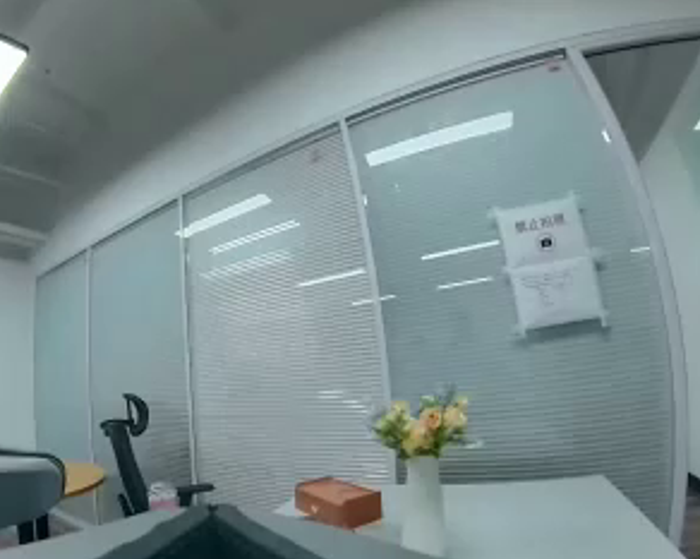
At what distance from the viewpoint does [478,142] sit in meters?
1.65

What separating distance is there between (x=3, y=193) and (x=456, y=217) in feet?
12.71

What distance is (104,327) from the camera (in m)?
2.19

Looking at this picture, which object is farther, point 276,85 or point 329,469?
point 276,85

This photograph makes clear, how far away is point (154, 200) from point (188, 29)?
131.4 cm

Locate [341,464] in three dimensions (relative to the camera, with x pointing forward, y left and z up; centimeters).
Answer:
(152.0, 0.1, -81.5)

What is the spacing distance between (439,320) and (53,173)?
3.72 m

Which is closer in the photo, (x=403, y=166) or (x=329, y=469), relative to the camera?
(x=329, y=469)

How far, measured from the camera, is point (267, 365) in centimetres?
173.4

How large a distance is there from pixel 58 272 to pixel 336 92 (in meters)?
2.76

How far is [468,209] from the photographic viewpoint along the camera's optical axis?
1.61m

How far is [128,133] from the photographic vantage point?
250.6 cm

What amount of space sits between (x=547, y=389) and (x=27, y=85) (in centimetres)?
382.0

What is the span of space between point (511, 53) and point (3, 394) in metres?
4.33

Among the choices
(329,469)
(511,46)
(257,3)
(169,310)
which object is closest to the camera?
(329,469)

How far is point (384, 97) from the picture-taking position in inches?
71.14

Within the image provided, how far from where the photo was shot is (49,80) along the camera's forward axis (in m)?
2.05

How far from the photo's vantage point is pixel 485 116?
1666 mm

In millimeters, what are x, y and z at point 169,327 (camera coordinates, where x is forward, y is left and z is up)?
(1982, 1082, -281)

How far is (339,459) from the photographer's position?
1.53 meters

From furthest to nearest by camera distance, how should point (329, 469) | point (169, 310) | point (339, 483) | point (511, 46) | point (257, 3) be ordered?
point (257, 3) > point (169, 310) > point (511, 46) > point (329, 469) > point (339, 483)

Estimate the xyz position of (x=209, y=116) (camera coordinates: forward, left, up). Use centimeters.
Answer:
(222.0, 86.6, 112.1)
